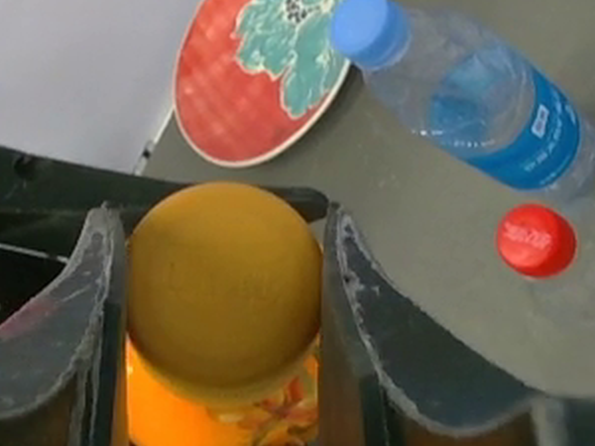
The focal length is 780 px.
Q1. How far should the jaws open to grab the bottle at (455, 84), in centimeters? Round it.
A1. That'd be about 6cm.

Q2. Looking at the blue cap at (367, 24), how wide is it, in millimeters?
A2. Maybe 35mm.

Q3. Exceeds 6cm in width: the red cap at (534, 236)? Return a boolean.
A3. false

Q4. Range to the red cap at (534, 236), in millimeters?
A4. Somewhere near 321mm.

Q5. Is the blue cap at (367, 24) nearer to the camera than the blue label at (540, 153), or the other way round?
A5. The closer one is the blue cap.

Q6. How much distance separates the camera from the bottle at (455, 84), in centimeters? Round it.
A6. 37cm or so.

